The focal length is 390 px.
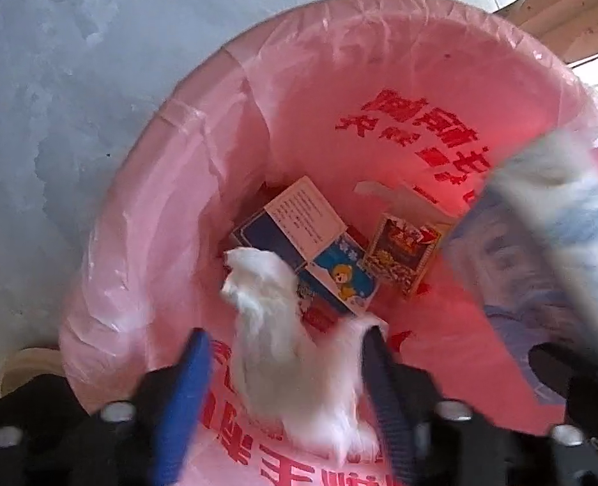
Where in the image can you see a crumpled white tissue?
(289, 361)

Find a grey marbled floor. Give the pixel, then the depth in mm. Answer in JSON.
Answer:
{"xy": [33, 55], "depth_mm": 342}

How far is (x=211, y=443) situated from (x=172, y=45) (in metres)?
0.380

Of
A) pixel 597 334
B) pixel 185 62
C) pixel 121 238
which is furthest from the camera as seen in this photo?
pixel 185 62

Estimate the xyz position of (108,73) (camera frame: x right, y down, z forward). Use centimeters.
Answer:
(-20.4, -18.3, 35.9)

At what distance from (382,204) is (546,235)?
0.818ft

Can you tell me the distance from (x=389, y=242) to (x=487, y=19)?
0.234m

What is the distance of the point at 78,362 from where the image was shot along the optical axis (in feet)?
0.368

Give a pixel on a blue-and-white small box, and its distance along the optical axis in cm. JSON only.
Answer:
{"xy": [296, 240], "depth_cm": 33.1}

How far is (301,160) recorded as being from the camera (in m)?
0.304

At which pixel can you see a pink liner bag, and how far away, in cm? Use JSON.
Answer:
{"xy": [174, 188], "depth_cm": 13.2}

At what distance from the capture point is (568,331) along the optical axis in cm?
9.6

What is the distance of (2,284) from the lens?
0.355 m

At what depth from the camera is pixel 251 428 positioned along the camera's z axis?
20.6cm

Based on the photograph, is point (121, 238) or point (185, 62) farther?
point (185, 62)

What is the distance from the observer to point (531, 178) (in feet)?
0.314

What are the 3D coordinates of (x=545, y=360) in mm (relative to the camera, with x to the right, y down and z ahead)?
(78, 37, 102)

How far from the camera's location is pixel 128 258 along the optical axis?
114 millimetres

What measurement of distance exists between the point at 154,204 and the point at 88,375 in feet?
0.204

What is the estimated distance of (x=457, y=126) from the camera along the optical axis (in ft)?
0.706

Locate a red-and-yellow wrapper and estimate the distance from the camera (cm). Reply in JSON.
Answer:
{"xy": [408, 246], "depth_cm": 32.8}

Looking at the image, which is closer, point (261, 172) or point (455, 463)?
point (455, 463)
